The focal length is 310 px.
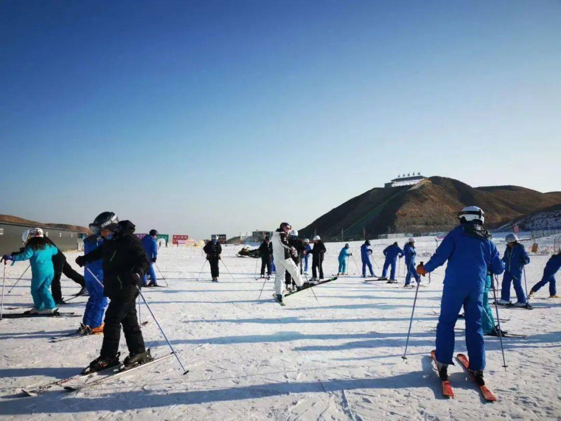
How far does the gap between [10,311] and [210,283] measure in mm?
6972

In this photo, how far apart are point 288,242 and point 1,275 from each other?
603 inches

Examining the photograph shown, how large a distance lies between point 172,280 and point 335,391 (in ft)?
40.7

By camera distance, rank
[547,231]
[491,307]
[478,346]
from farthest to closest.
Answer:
[547,231]
[491,307]
[478,346]

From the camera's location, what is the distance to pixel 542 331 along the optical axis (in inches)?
243

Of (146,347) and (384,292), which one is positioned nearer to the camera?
(146,347)

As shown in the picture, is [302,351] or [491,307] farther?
[491,307]

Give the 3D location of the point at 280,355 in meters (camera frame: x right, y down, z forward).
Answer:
(0.00, 2.18, 4.71)

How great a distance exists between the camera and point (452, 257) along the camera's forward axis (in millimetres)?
3998

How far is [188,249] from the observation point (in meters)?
41.2

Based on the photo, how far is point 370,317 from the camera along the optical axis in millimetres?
7316

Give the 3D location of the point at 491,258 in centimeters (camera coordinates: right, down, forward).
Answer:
(275, 62, 409)

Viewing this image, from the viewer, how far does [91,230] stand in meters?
5.10

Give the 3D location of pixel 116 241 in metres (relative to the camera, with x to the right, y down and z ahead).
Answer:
(-2.22, 0.42, 4.23)

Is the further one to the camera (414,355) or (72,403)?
(414,355)

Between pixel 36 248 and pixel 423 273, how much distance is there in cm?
747

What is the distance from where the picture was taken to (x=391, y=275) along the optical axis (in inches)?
563

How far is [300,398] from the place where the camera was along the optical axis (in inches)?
135

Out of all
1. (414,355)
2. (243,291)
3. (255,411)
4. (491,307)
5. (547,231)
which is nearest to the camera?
(255,411)

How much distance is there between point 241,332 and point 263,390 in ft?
7.80

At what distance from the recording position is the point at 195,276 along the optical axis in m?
16.1

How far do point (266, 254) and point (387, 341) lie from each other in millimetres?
10751

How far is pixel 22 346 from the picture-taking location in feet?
16.6
